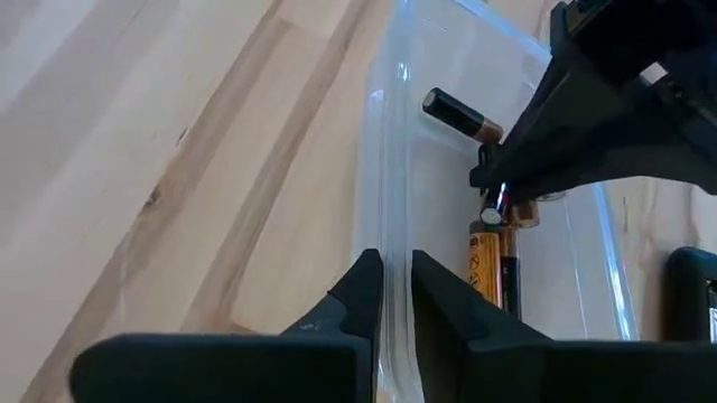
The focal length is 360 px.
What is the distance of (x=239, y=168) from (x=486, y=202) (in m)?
0.123

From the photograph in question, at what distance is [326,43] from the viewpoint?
20.2 centimetres

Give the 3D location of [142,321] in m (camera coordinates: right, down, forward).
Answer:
(-0.095, 0.051, 0.156)

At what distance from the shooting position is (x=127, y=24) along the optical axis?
0.624ft

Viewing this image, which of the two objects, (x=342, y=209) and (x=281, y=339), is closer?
(x=281, y=339)

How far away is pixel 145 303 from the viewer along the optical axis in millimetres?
158

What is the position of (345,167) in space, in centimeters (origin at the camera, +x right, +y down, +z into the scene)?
(-0.8, -1.9, 18.6)

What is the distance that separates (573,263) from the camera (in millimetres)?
198

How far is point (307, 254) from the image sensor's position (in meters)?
0.172

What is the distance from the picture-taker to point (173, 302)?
0.160m

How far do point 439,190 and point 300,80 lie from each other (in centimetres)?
9.5

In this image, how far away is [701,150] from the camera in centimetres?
11.7

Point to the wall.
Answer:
(385, 191)

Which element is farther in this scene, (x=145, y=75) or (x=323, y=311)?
(x=145, y=75)

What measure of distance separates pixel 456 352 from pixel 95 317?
0.531 ft

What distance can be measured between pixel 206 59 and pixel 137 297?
12.3cm

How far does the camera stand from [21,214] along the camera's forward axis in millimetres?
161

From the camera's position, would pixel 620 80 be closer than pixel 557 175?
Yes
